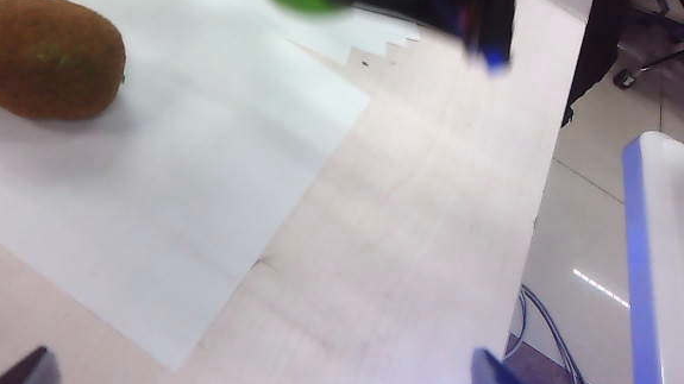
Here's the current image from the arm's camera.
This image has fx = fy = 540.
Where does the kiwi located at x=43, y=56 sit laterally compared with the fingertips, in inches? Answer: left by 4.4in
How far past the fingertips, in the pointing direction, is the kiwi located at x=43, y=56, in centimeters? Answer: approx. 16.3cm
